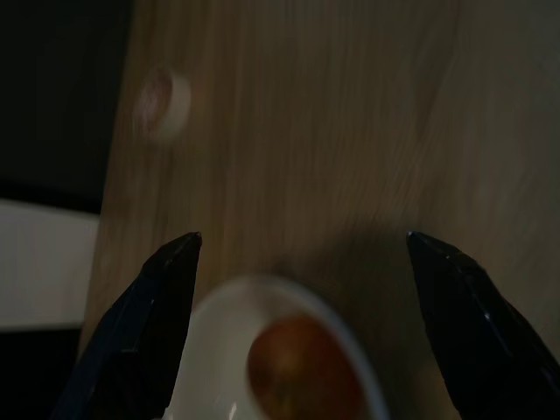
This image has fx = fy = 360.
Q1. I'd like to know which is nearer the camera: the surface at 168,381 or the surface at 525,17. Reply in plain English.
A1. Pretty sure it's the surface at 168,381.

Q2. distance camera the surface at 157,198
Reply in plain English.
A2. It's about 0.394 m away.

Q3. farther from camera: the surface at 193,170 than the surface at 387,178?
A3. Yes.

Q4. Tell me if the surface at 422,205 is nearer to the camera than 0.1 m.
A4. No.

